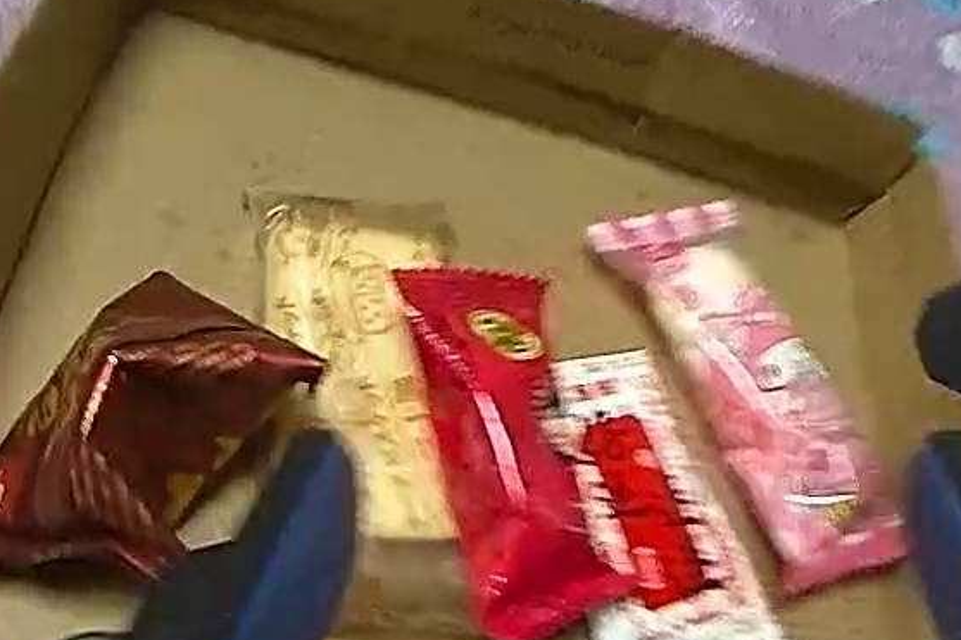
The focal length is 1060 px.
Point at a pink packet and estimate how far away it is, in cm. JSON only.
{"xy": [813, 485], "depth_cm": 20.1}
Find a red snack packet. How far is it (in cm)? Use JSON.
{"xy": [535, 571], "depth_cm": 16.5}
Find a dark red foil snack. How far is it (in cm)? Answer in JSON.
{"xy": [171, 383], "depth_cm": 14.5}
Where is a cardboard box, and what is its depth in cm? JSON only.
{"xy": [218, 49], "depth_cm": 22.9}
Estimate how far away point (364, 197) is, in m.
0.223
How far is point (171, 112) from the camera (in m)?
0.213
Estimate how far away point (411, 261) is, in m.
0.205
